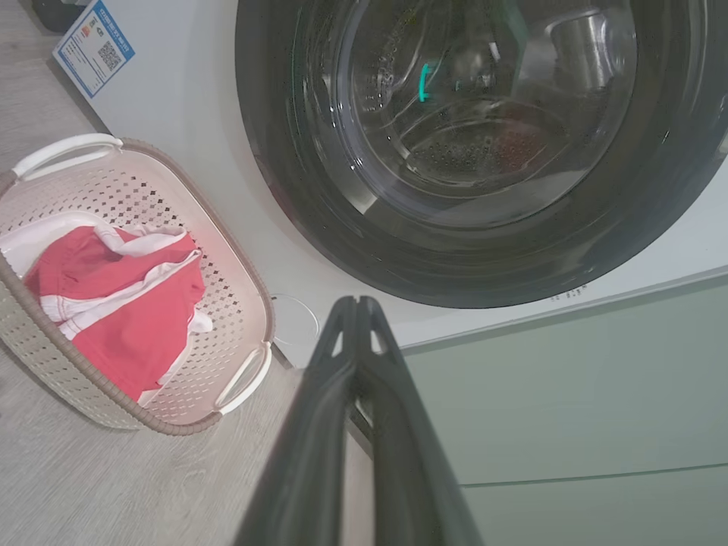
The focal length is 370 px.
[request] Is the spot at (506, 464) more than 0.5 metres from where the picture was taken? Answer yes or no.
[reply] Yes
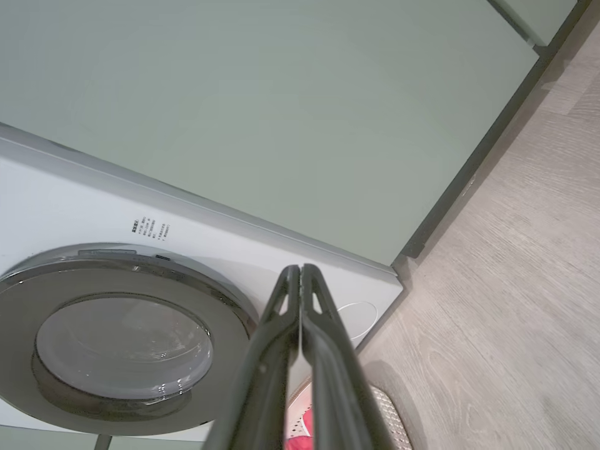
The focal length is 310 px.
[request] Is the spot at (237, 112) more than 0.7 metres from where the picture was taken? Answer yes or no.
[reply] No
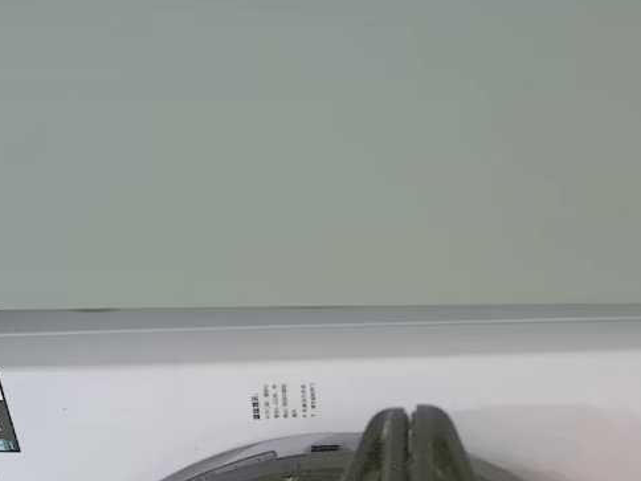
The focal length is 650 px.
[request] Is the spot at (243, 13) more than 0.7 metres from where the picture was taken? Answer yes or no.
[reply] No
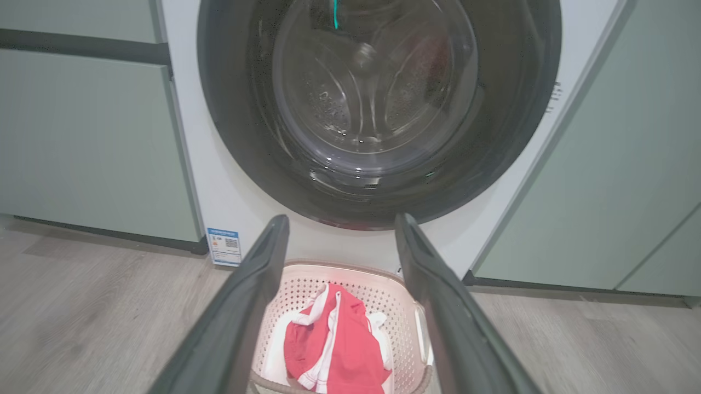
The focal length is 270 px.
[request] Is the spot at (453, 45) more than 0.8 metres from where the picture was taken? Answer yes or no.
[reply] No
